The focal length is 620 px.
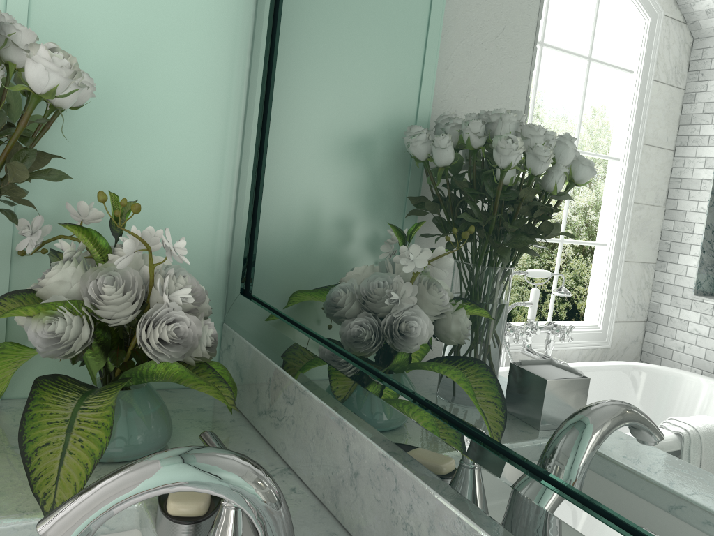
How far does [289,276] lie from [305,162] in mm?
189

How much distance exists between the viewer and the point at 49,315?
0.82 meters

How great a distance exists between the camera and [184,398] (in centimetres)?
118

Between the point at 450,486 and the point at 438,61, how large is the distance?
18.0 inches

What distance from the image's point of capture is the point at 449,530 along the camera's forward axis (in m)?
0.62

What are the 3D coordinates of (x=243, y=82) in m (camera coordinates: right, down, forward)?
(-0.22, -0.31, 1.21)

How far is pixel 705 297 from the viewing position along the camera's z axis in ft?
1.39

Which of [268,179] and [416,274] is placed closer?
[416,274]

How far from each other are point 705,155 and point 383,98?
443 mm

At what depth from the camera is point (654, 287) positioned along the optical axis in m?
0.46

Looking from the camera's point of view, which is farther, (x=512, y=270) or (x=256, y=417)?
(x=256, y=417)

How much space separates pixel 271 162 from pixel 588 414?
756mm

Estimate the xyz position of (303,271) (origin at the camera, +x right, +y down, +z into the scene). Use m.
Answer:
(-0.08, 0.05, 0.97)

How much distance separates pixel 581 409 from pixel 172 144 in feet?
2.94

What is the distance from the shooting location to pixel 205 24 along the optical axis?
1.15m

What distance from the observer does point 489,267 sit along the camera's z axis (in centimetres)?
61

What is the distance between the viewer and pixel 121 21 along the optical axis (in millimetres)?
1084

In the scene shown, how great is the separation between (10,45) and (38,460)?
20.7 inches

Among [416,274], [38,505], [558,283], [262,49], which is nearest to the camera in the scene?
[558,283]

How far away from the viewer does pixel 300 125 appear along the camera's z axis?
1.02 m

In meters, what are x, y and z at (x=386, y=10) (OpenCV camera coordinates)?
(0.04, -0.30, 0.80)

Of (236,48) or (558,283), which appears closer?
(558,283)

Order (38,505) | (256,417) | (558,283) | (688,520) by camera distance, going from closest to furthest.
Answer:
(688,520) → (558,283) → (38,505) → (256,417)
